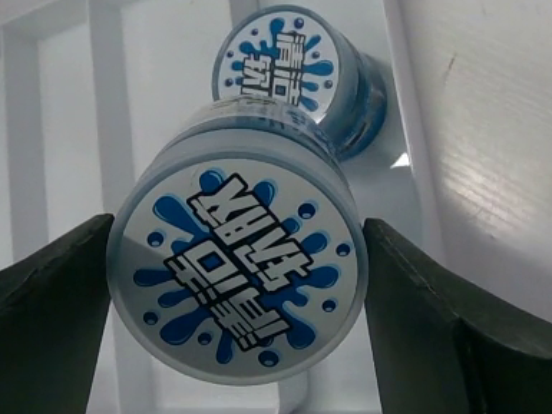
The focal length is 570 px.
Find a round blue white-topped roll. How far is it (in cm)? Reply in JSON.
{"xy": [283, 55], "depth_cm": 24.5}
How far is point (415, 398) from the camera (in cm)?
9.4
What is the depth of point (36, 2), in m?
0.426
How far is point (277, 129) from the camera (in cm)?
14.3
